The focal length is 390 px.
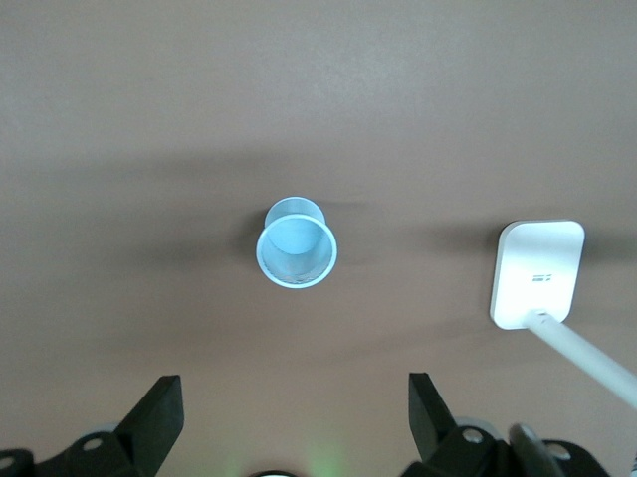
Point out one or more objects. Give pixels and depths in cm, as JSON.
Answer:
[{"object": "pale blue cup", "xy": [296, 254], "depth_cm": 53.1}]

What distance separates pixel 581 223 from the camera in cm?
55.5

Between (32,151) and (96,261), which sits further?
(96,261)

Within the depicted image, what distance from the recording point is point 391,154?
50.5cm

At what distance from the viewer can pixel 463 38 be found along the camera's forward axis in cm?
46.7

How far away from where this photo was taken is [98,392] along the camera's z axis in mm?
583

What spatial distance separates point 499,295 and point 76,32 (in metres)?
0.643

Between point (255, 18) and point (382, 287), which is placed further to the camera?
point (382, 287)

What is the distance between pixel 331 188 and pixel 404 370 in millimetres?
317

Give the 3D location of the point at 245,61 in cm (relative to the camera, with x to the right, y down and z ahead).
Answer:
(-9.0, -21.4, 45.7)

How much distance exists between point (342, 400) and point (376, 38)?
530 millimetres

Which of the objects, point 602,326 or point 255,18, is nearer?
point 255,18

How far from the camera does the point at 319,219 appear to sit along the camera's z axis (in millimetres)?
474

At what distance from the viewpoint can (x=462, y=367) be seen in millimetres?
619

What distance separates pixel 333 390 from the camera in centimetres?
61.4

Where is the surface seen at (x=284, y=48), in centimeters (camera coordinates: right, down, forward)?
(-4.4, -22.9, 45.5)

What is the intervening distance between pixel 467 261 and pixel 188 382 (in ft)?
1.504

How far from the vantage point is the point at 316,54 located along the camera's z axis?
460 mm
